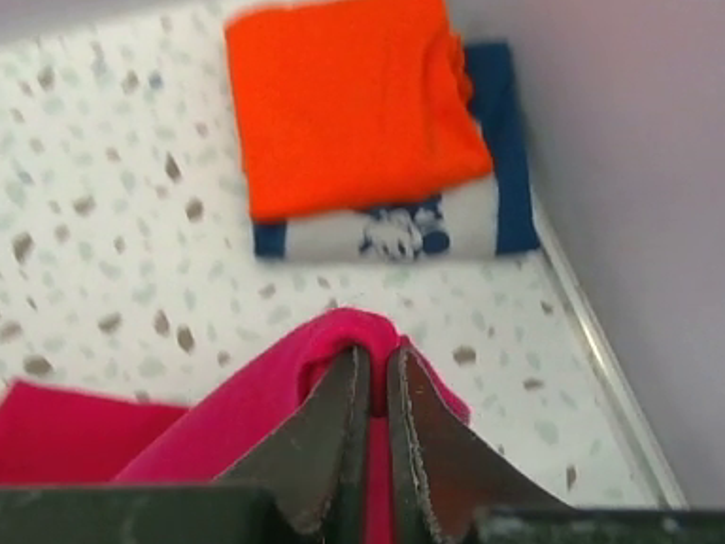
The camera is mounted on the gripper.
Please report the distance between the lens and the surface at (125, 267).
Somewhere near 60.7 cm.

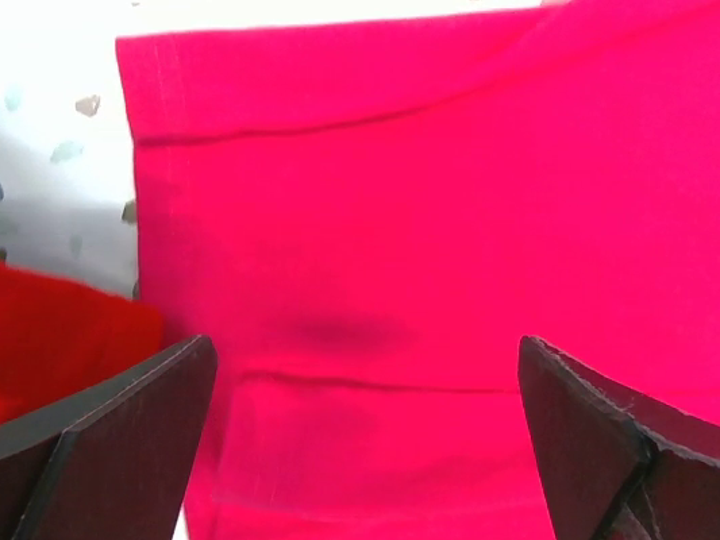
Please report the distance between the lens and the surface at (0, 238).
Somewhere near 21.7 cm.

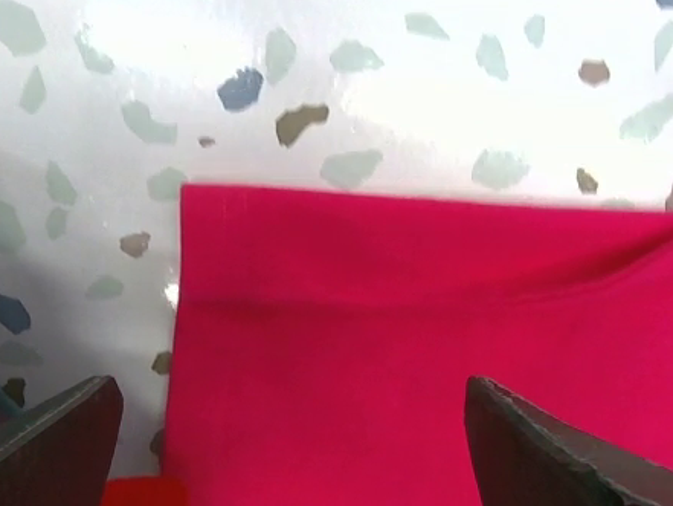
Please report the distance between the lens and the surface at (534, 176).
Somewhere near 20.6 cm.

